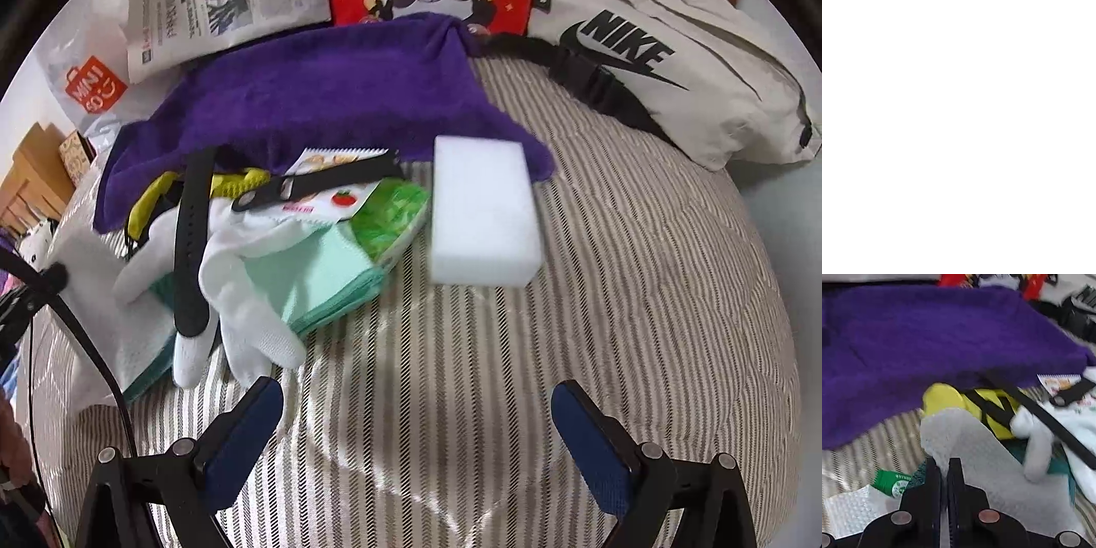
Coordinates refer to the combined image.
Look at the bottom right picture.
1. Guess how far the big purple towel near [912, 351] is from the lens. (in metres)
0.29 metres
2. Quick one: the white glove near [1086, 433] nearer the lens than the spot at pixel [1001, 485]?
nope
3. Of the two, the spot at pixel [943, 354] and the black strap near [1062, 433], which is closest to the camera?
the black strap near [1062, 433]
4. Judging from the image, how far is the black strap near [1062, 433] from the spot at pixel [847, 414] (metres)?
0.17 metres
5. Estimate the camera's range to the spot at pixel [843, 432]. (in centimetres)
19 centimetres
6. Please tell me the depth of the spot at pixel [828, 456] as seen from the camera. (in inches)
7 inches
